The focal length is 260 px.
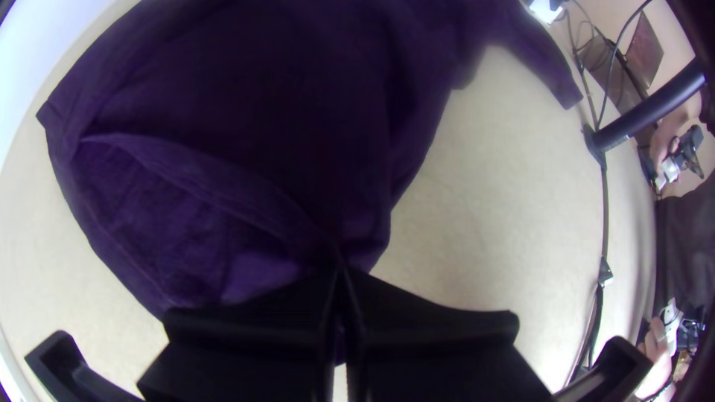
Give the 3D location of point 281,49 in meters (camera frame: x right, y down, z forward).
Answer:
(-0.040, -0.106, 0.148)

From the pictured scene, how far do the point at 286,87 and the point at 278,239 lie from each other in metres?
0.092

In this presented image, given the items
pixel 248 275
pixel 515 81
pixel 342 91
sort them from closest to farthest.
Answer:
pixel 248 275 < pixel 342 91 < pixel 515 81

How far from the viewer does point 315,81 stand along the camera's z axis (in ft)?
0.476

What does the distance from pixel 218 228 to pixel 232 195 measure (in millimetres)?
20

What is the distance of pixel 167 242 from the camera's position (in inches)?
4.84

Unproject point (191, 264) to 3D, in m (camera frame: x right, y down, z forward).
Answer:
(-0.081, 0.032, 0.121)

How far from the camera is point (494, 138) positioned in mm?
164

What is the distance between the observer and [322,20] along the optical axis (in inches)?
5.95

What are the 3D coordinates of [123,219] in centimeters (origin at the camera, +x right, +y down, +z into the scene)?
(-13.7, 0.8, 12.0)

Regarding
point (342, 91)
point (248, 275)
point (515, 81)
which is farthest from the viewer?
point (515, 81)

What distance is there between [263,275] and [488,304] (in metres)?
0.134

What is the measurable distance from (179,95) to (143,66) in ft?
0.200

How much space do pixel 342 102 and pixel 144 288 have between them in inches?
6.39

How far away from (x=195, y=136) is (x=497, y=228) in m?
0.200

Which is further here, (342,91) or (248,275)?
(342,91)

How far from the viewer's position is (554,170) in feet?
0.547

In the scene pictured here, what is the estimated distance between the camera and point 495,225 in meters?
0.146

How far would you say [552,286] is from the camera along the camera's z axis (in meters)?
0.139

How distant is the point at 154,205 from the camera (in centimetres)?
12.7

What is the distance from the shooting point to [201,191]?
12.9 centimetres

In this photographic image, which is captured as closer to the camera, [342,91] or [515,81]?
[342,91]

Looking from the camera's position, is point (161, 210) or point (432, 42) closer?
point (161, 210)
